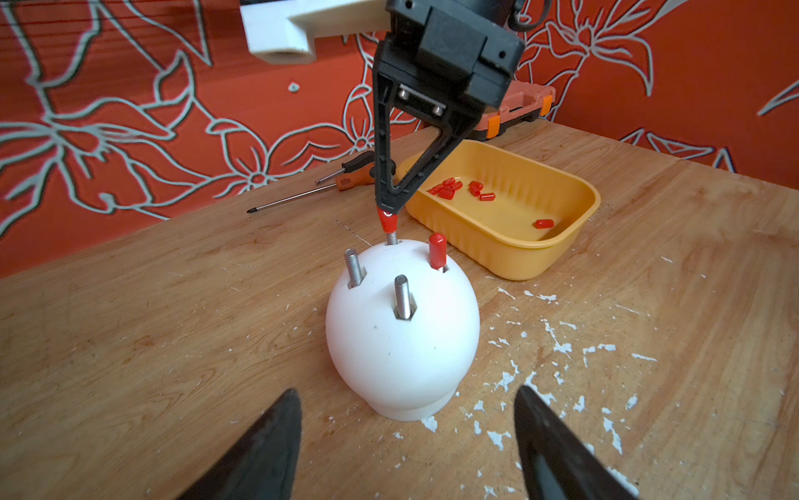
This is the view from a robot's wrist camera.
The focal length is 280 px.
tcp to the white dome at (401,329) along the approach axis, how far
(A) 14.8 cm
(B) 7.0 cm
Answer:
B
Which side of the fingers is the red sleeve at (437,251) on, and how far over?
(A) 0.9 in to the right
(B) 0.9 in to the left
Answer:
A
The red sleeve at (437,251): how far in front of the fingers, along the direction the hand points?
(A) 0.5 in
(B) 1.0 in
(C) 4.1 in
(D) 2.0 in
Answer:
C
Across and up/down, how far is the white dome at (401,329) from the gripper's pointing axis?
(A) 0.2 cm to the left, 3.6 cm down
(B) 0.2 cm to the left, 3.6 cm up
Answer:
A
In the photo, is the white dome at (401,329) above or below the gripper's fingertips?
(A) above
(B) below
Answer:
A
